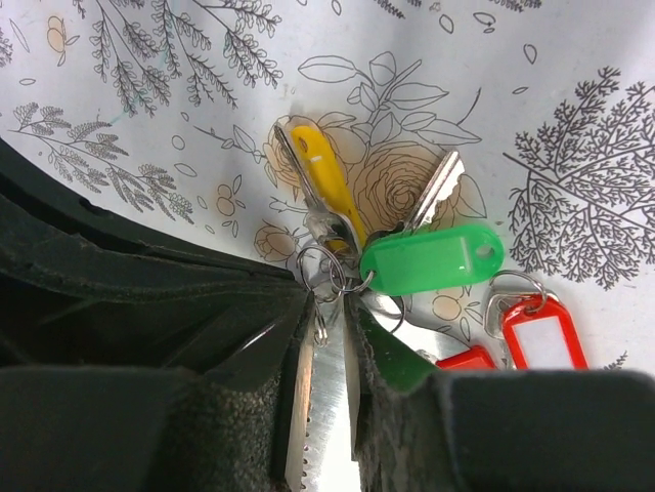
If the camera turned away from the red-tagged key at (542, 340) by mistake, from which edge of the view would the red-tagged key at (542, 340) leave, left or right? Right.
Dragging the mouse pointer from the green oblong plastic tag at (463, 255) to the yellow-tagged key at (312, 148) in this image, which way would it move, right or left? Left.
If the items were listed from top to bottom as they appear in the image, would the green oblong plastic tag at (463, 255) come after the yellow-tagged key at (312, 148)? Yes.
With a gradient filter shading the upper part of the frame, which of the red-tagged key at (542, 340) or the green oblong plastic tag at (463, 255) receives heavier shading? The green oblong plastic tag.
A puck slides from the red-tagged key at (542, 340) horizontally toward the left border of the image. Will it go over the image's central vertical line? Yes.
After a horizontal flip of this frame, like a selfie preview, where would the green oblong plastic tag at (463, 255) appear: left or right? Left.
